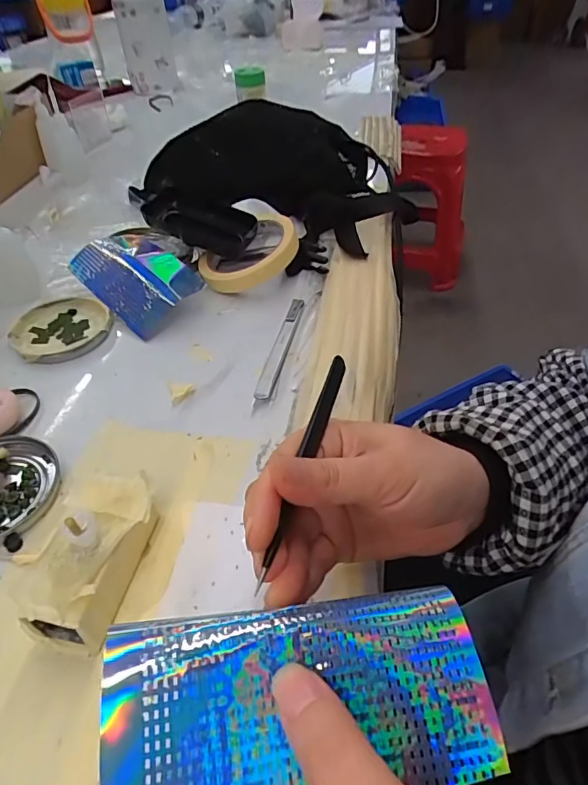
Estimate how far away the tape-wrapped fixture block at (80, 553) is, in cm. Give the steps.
Opposite edges: (139, 474), (62, 647)
Actual span across the view ≈ 9.7 cm
Span in the image = √((139 − 62)² + (647 − 474)²) = 189 px
Focal length ≈ 490 px
Distance = focal length × actual span / span in the image = 490 × 9.7 / 189 = 25.1 cm
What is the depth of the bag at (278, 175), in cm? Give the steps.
Opposite edges: (156, 153), (415, 221)
Actual span across the view ≈ 29.5 cm
Span in the image = √((415 − 156)² + (221 − 153)²) = 268 px
Distance = focal length × actual span / span in the image = 490 × 29.5 / 268 = 53.9 cm
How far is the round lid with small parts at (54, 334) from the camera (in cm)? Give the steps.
Opposite edges: (10, 344), (112, 315)
Actual span across the view ≈ 9.1 cm
Span in the image = √((112 − 10)² + (344 − 315)²) = 106 px
Distance = focal length × actual span / span in the image = 490 × 9.1 / 106 = 42.1 cm
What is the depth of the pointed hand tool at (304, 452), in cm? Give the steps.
Opposite edges: (342, 359), (255, 593)
Actual span across the view ≈ 11.3 cm
Span in the image = √((342 − 255)² + (593 − 359)²) = 250 px
Distance = focal length × actual span / span in the image = 490 × 11.3 / 250 = 22.1 cm
